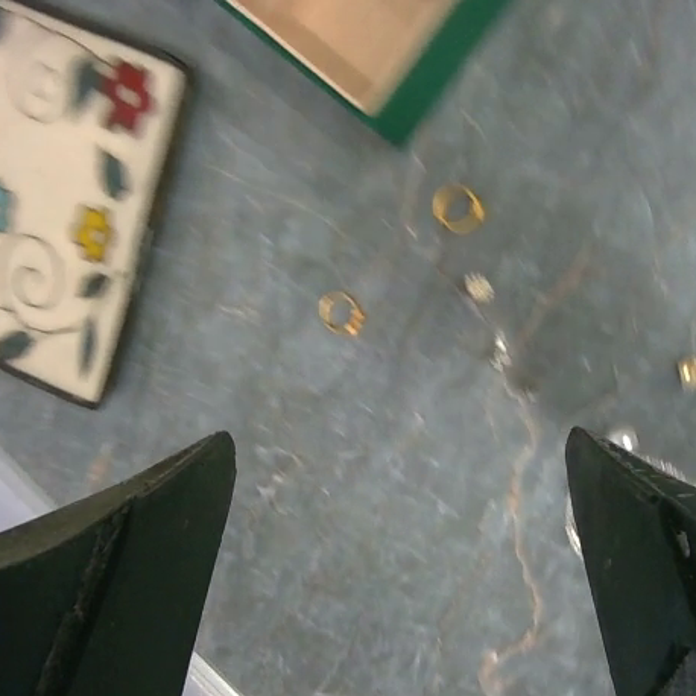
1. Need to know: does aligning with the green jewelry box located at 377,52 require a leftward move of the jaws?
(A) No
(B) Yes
(B)
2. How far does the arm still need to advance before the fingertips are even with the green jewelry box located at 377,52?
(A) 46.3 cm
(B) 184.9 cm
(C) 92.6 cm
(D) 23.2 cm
(D)
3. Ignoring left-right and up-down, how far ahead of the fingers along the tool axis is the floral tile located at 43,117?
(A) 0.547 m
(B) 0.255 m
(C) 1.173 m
(B)
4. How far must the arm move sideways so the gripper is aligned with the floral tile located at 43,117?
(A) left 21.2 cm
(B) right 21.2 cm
(A)
